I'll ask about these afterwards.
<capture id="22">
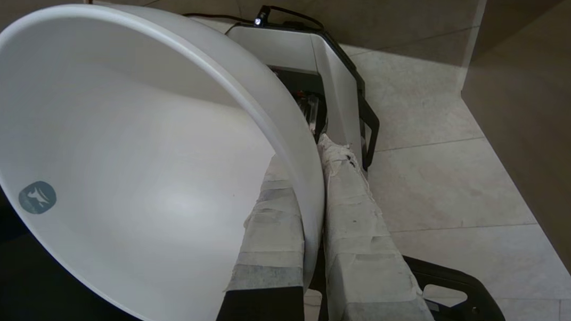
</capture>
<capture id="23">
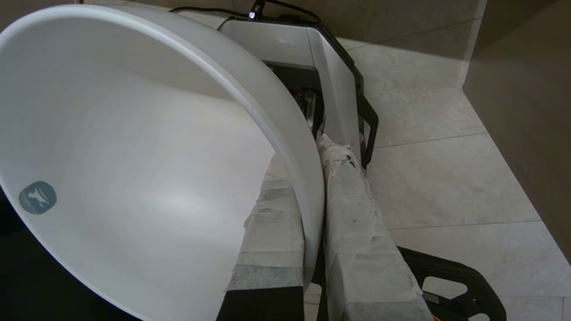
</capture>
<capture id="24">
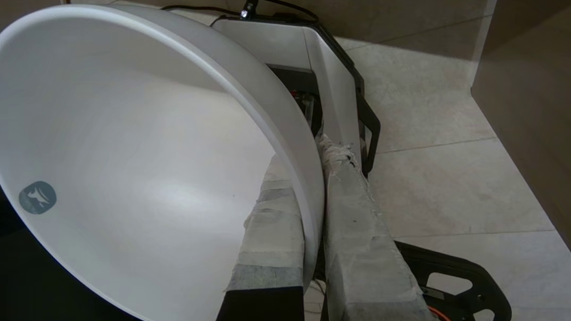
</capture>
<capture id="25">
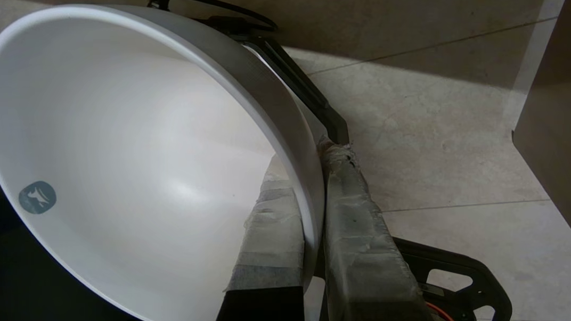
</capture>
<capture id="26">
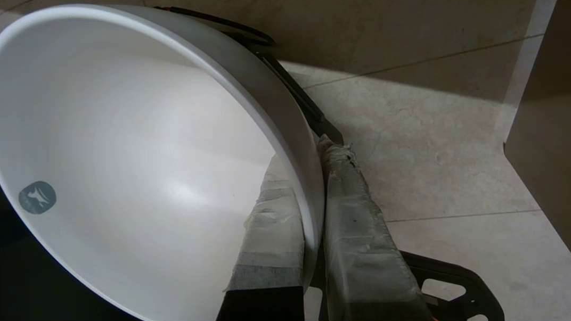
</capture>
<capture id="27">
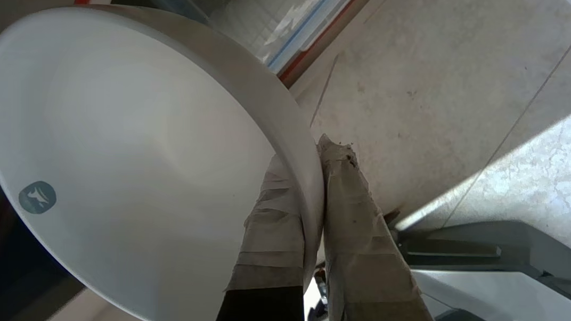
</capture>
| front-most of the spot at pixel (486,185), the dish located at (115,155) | The dish located at (115,155) |
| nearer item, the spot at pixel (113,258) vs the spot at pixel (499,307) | The spot at pixel (113,258) |
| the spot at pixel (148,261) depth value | 0.171 meters |
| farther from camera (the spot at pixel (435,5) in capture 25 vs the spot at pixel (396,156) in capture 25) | The spot at pixel (396,156) in capture 25 |
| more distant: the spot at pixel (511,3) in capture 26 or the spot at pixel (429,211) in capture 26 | The spot at pixel (429,211) in capture 26 |
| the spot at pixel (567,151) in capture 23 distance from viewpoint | 0.408 meters |
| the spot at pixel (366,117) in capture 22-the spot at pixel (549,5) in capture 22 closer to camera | The spot at pixel (549,5) in capture 22 |
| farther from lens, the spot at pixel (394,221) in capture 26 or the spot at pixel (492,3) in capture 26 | The spot at pixel (394,221) in capture 26 |
